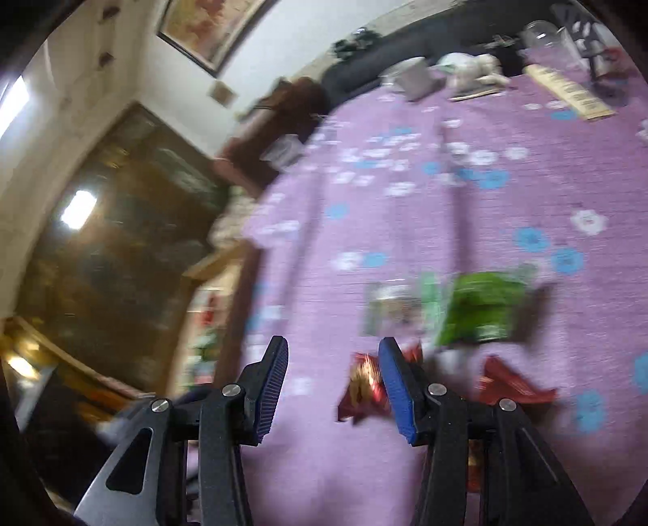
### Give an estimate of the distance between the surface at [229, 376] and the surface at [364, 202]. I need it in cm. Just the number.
25.3

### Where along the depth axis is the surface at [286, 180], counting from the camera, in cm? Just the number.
49.3

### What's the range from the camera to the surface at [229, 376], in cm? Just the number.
25.9

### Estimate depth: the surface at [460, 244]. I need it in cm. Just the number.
15.9

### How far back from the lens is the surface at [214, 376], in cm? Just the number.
24.5

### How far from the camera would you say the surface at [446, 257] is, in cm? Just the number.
16.2

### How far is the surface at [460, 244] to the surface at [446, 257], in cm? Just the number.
1.5

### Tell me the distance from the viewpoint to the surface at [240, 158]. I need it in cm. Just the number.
123.2

